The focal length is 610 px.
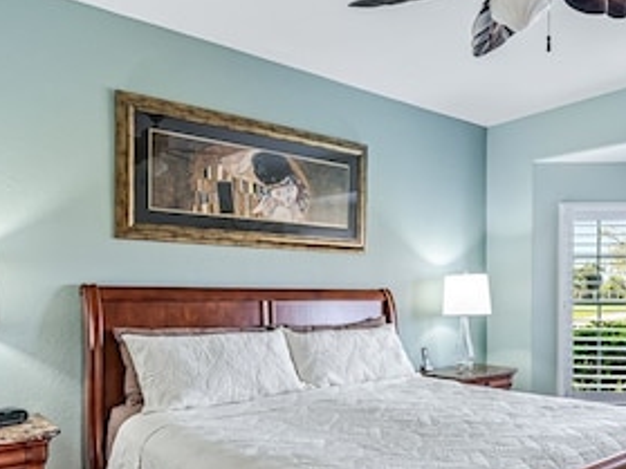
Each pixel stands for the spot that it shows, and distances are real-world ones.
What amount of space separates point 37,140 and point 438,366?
3162 mm

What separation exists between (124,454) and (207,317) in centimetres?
100

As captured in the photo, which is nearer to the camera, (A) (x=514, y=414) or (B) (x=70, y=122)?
(A) (x=514, y=414)

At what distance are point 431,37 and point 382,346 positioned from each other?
72.9 inches

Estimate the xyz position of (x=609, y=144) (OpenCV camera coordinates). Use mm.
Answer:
(2174, -648, 4293)

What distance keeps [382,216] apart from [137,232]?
1.83 metres

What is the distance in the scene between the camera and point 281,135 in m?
4.00

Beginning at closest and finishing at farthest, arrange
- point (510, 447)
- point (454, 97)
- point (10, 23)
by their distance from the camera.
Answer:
point (510, 447)
point (10, 23)
point (454, 97)

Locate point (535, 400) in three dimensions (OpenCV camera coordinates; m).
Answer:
(1.11, 0.82, 2.84)

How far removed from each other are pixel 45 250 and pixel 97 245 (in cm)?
24

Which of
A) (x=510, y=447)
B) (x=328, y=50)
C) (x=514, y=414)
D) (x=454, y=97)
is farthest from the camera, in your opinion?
(x=454, y=97)

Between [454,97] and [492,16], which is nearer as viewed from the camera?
[492,16]

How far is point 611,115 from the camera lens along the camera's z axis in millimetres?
4289

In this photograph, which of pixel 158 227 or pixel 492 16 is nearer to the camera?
pixel 492 16

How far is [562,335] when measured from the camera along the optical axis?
4.74m

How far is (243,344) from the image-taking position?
321 centimetres

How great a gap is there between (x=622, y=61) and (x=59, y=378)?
375 centimetres

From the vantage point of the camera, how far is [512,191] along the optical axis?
5037mm

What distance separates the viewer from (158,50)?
3.61m

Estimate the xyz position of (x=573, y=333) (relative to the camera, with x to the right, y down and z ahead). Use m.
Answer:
(2.15, 0.81, 4.72)

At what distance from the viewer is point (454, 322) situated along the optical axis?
16.3ft

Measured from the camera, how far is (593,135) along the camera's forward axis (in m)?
4.40

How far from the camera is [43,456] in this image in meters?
2.60
